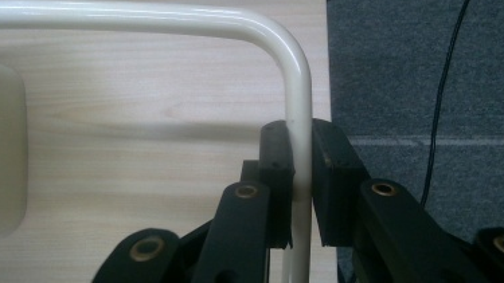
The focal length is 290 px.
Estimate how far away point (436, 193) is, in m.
0.79
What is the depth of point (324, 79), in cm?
22.4
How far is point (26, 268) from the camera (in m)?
0.22
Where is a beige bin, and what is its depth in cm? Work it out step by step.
Pixel: (7, 142)
Endpoints: (6, 67), (6, 234)
Size in the image = 234 − 67 = 167 px
True size ≈ 12.9 cm
Distance = focal length × true size / size in the image = 290 × 12.9 / 167 = 22.4 cm
